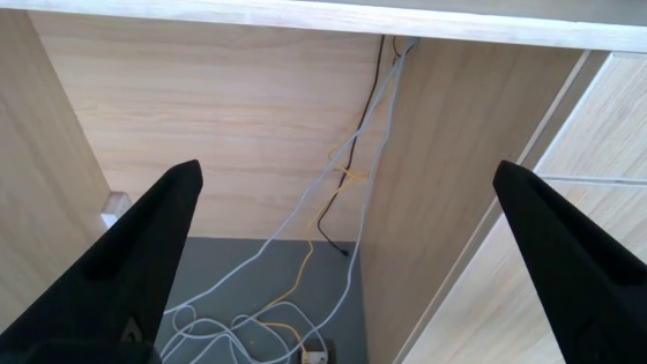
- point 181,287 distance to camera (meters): 1.146
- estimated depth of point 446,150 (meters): 0.578
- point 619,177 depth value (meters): 0.334
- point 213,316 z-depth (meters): 1.090
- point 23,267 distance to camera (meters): 0.776
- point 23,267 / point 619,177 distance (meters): 0.977
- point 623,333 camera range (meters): 0.076
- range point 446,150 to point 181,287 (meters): 0.901
